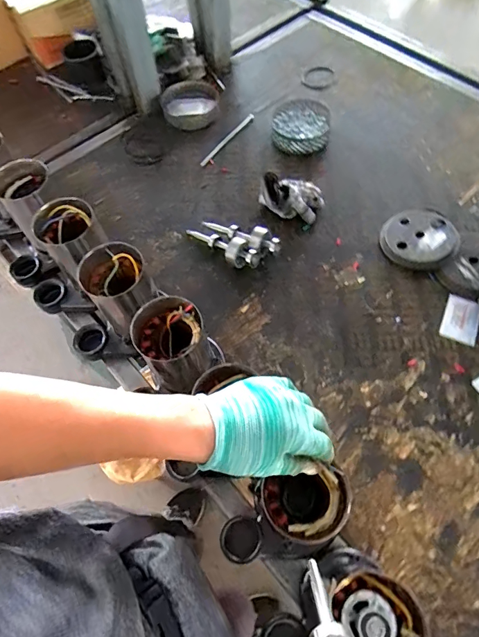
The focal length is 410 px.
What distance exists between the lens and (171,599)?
1.223 ft

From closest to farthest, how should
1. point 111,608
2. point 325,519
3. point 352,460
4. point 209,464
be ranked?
point 111,608 < point 209,464 < point 325,519 < point 352,460

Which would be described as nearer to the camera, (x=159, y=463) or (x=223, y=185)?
(x=223, y=185)

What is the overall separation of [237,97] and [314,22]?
374mm

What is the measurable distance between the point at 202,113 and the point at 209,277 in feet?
1.50

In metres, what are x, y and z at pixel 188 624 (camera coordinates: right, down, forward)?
(-0.045, 0.275, 0.367)

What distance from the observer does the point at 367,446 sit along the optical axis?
604 millimetres

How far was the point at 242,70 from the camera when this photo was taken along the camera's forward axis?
3.409ft

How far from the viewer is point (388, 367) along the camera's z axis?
0.66 meters

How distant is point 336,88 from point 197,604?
3.496 feet

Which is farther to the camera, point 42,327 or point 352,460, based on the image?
point 42,327

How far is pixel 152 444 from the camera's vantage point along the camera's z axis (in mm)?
362

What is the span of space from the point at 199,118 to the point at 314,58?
0.35 m

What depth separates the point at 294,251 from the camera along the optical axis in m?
0.77

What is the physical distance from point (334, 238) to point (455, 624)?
23.71 inches

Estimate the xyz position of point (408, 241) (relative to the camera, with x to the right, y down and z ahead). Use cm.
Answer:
(30.9, -14.0, 74.4)

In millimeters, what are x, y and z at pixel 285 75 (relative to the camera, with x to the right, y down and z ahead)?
(117, -613, 1025)

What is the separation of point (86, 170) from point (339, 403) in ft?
2.27

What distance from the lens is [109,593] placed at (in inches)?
12.44

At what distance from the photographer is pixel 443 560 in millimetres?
535

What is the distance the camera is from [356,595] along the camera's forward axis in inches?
16.14

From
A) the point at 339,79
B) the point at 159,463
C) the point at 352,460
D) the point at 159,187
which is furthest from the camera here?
the point at 159,463

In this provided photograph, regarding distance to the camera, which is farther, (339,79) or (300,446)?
(339,79)
